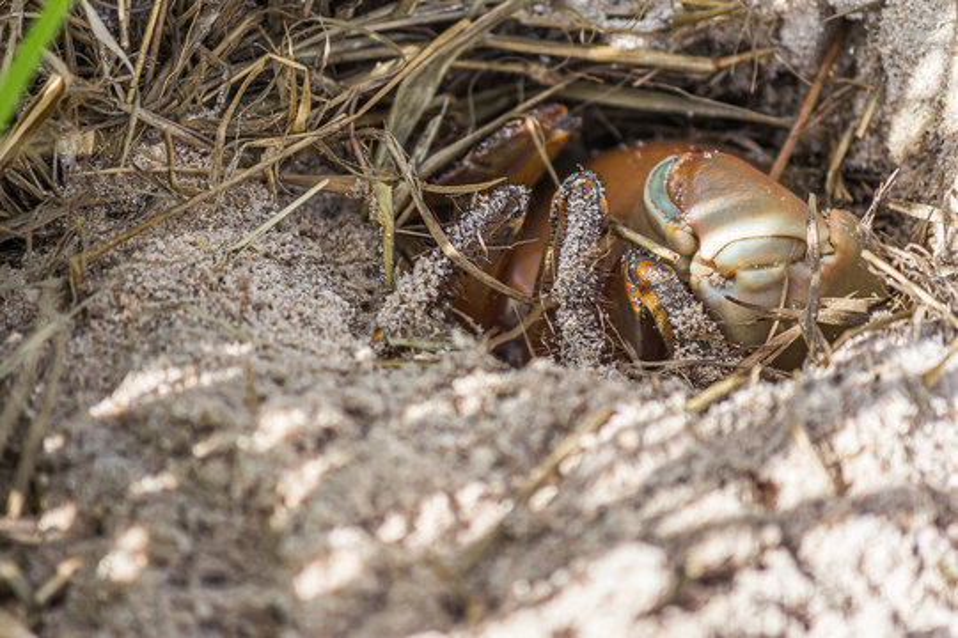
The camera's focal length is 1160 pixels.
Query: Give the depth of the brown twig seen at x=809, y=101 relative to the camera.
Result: 277 mm
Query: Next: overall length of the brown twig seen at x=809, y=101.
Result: 40 mm
